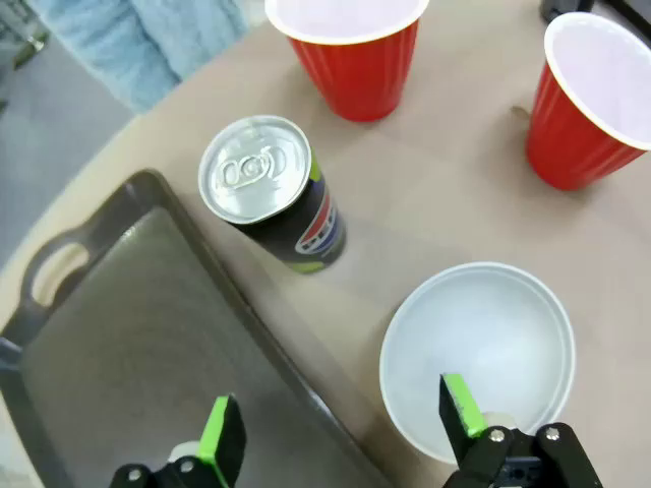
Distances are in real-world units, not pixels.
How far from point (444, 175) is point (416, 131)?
1.61 inches

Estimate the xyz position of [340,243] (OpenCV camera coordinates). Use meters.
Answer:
(0.010, -0.004, 0.238)

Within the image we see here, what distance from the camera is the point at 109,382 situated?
0.253 metres

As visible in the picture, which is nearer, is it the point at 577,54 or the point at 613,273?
the point at 577,54

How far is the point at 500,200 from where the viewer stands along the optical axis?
243mm

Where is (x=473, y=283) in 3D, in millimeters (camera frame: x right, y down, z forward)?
(88, 20, 207)

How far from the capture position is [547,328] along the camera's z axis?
0.193 m

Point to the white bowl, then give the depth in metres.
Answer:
(477, 336), 0.226 metres

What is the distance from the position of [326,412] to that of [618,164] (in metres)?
0.231

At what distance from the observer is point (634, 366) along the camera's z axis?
0.198 metres

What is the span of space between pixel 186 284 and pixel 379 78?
19.6cm

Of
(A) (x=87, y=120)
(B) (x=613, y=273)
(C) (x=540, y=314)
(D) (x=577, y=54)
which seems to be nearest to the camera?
(D) (x=577, y=54)

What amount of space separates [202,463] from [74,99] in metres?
1.688

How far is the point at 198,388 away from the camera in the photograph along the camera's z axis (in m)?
0.242

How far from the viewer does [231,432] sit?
0.357ft

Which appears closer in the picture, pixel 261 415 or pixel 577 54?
pixel 577 54

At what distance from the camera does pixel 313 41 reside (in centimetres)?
17.4

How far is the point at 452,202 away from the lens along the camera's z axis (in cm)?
24.8
